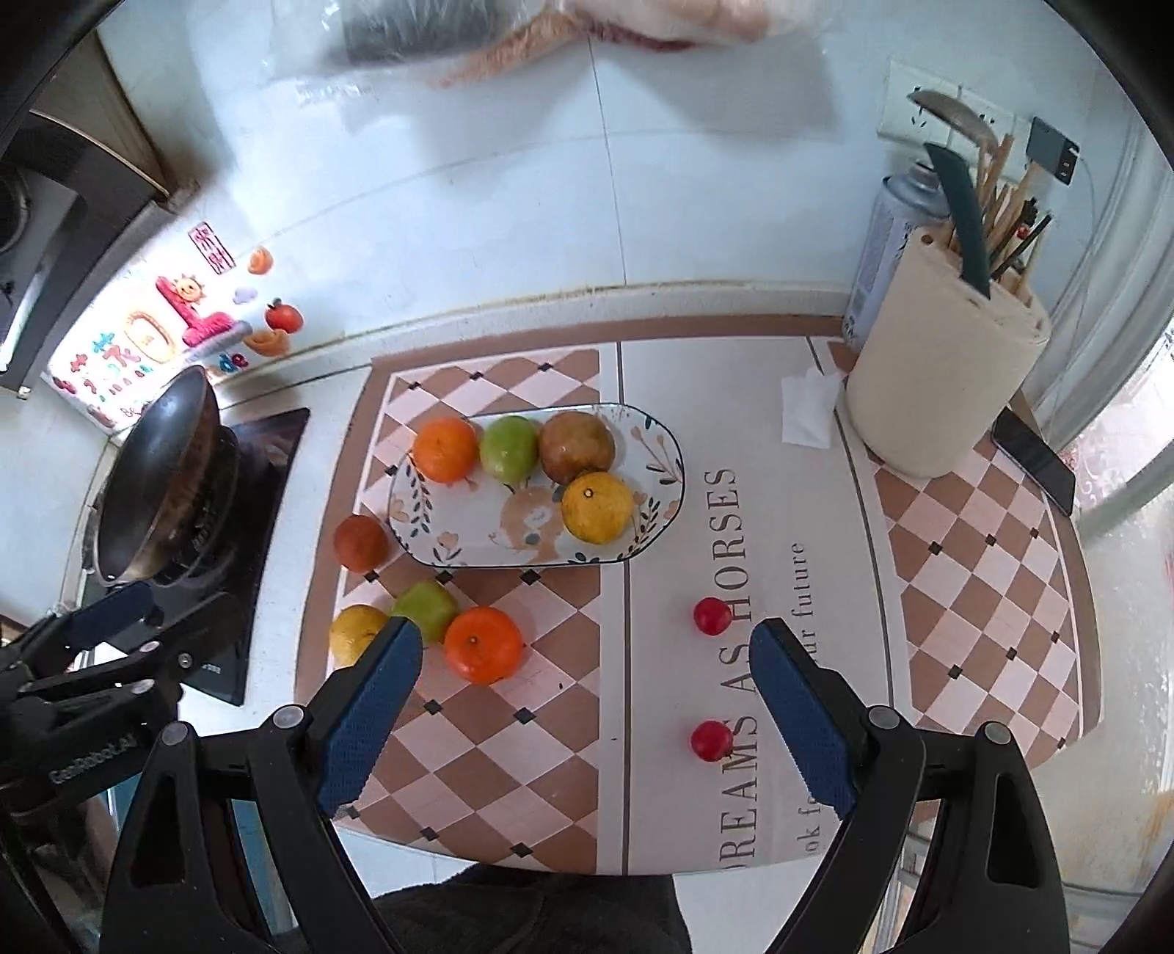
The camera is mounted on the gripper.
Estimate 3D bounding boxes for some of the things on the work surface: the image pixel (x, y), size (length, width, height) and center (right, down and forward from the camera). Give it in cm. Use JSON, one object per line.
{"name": "white tissue", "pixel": [809, 401], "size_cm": [7.4, 6.2, 3.5], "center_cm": [22.2, -6.9, 40.6]}

